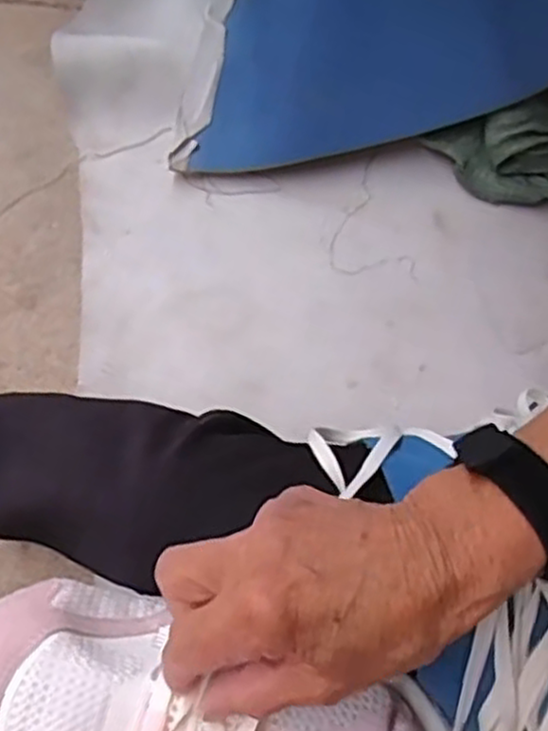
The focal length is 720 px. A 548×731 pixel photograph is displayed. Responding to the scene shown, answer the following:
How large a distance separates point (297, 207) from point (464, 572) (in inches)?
27.02

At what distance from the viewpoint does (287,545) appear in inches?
10.99

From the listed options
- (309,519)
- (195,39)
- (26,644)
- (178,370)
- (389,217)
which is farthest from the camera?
(195,39)

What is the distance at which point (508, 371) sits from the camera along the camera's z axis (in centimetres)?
80.2

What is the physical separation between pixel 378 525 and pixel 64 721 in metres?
0.148

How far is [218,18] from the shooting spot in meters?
1.011

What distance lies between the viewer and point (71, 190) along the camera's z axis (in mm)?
909

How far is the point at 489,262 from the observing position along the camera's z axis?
86.7 cm

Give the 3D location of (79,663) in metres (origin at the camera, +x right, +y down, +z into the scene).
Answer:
(-0.080, 0.122, 0.326)

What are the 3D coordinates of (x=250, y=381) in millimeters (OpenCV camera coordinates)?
(-24, 14, 793)

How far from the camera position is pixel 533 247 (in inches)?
34.36

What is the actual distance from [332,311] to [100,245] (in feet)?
0.944

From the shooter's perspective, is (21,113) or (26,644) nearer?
(26,644)

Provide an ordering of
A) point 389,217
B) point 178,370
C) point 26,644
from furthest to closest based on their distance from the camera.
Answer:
1. point 389,217
2. point 178,370
3. point 26,644

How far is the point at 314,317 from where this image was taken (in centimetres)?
83.2

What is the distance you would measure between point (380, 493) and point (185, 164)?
0.642 meters

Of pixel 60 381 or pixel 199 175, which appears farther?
pixel 199 175

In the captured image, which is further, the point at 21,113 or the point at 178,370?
the point at 21,113

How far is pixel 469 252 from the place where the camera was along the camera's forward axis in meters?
0.871

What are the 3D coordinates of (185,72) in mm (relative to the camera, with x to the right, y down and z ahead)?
(-122, -402, 956)

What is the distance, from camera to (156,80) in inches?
37.55

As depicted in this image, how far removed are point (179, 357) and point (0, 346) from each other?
203 mm

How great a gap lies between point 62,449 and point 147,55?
66.8 centimetres
